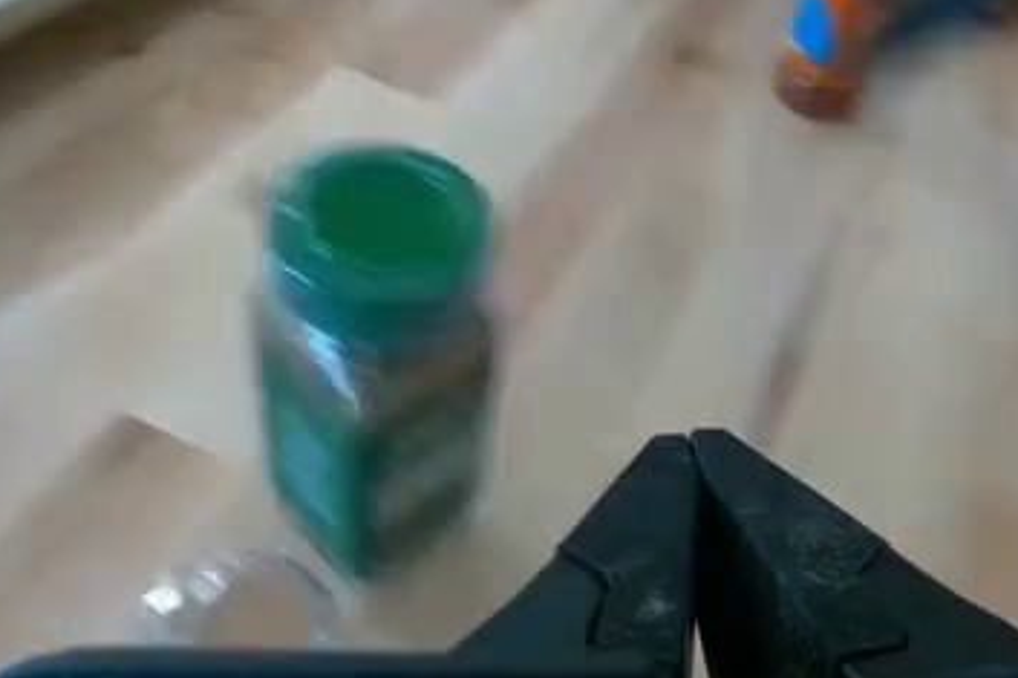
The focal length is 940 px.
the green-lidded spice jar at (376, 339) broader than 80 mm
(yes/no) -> no
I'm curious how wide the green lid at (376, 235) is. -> 41 mm
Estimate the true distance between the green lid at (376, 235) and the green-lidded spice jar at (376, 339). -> 20 mm
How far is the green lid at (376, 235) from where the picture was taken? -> 178 mm
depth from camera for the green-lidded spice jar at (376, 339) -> 175 mm
